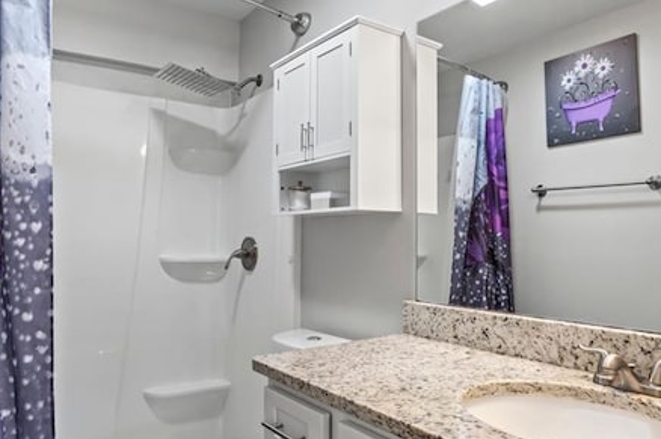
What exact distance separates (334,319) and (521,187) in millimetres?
908

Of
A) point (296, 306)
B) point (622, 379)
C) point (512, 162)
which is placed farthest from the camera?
point (296, 306)

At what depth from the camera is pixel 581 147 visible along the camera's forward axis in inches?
44.8

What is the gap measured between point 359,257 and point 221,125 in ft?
4.41

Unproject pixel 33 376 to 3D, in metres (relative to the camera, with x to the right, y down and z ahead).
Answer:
(-0.87, 0.46, 1.42)

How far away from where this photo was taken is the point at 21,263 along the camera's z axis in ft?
4.69

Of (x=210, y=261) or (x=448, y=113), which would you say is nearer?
(x=448, y=113)

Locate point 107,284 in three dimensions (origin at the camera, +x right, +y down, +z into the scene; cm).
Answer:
(-107, 32, 234)

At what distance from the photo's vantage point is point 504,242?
131 centimetres

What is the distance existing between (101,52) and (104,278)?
1067 mm

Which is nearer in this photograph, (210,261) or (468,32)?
(468,32)

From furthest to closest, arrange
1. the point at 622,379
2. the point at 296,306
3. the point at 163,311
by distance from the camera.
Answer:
the point at 163,311, the point at 296,306, the point at 622,379

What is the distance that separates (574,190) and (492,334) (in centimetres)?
42

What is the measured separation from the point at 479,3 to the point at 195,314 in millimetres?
1986

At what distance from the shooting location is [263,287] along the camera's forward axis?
7.46 feet

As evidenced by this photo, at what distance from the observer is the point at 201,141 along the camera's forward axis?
104 inches

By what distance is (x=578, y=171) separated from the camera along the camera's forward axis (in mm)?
1145

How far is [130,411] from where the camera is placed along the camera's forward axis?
2.34m

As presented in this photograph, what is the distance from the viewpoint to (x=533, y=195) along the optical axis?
124 centimetres

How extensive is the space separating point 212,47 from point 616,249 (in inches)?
88.3

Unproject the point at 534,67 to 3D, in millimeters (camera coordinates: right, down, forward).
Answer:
(534, -395, 1251)

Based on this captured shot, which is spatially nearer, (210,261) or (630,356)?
(630,356)

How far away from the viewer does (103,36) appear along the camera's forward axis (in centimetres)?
236
